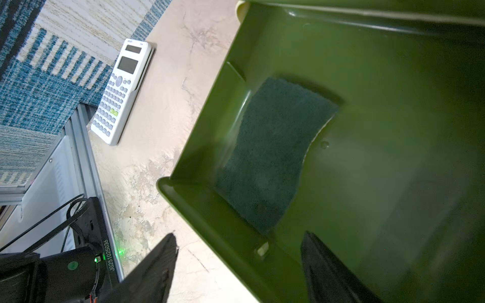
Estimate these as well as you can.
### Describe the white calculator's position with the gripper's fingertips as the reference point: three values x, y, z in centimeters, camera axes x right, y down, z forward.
(-19.9, -14.2, 19.2)

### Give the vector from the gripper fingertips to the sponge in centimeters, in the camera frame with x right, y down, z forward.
(3.0, -4.7, 6.2)

